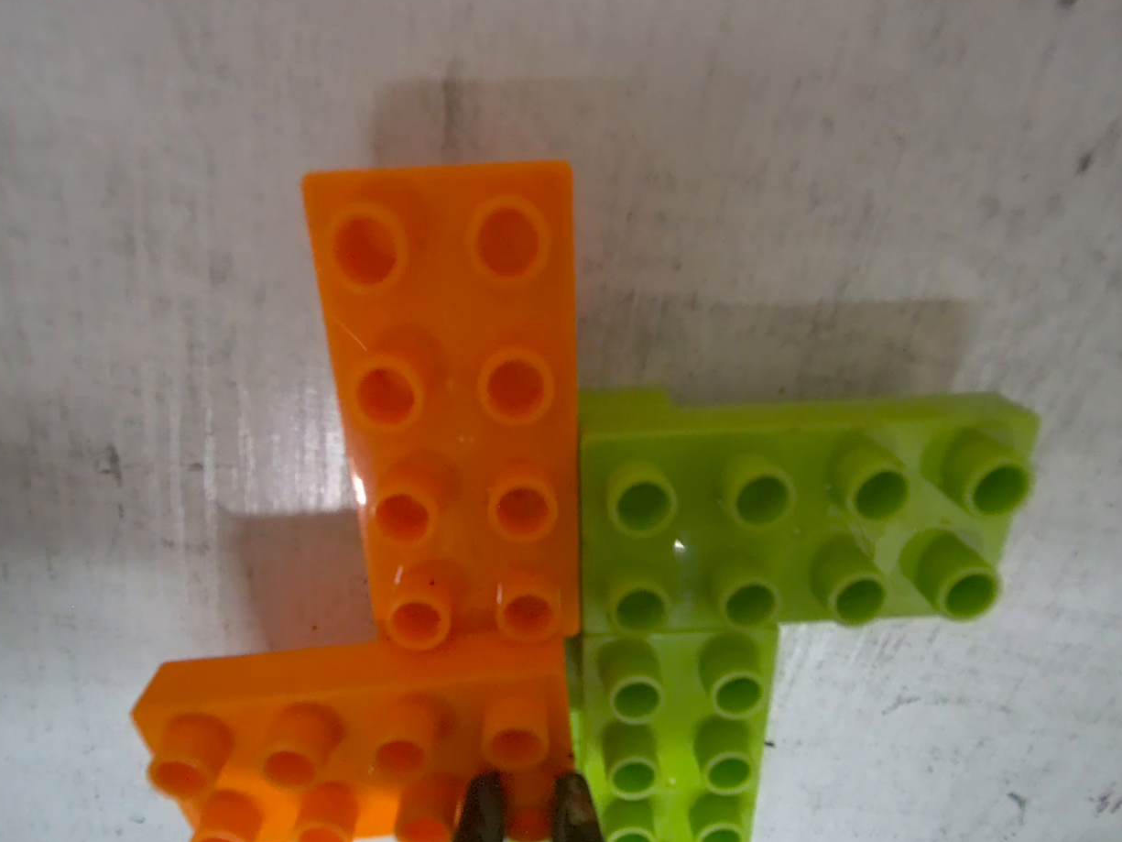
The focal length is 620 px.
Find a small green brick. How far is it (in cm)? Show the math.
Location: (792, 511)
Opposite edges: (582, 512), (1017, 508)
Apparent span = √((1017 − 582)² + (512 − 508)²) = 435 px
Real span ≈ 6.2 cm
Distance from the camera = focal length × real span ÷ apparent span = 620 × 6.2 ÷ 435 = 8.8 cm
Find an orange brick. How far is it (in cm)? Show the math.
Location: (444, 252)
Opposite edges: (341, 412), (576, 401)
Apparent span = √((576 − 341)² + (412 − 401)²) = 235 px
Real span ≈ 3.1 cm
Distance from the camera = focal length × real span ÷ apparent span = 620 × 3.1 ÷ 235 = 8.2 cm
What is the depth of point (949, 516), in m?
0.092
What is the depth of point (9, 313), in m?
0.097
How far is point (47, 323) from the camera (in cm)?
9.8
